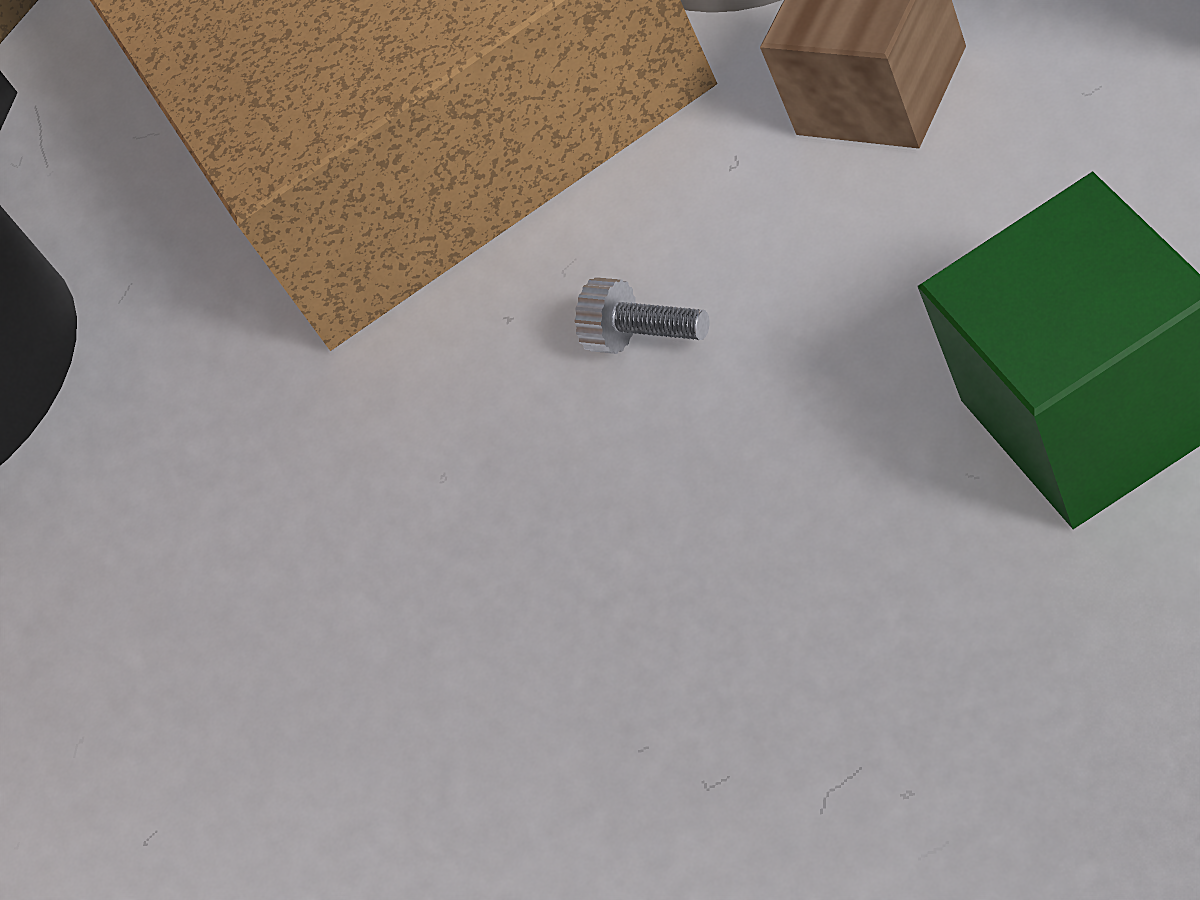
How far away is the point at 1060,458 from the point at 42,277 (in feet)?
0.77

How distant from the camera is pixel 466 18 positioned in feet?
1.45

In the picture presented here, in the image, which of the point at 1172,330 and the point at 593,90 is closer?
the point at 1172,330

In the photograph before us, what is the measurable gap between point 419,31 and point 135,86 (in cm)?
12.1

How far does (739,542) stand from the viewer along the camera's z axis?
1.317 ft

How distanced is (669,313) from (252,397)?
96 mm

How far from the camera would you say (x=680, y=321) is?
1.388 feet

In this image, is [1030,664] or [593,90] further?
[593,90]

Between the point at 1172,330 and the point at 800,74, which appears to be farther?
the point at 800,74

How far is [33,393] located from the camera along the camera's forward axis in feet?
1.57

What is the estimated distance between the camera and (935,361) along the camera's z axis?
409 mm

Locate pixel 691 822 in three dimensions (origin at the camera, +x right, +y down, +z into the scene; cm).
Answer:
(1.5, 6.2, 37.3)

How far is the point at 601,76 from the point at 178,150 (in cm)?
11.9

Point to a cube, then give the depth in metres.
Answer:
[1076, 346], 0.356 metres

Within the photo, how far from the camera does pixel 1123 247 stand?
1.193 feet

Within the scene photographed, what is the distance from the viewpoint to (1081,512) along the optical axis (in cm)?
37.6

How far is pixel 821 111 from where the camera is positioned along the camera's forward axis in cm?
44.2

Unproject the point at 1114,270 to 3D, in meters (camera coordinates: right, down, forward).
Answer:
(0.083, -0.029, 0.362)
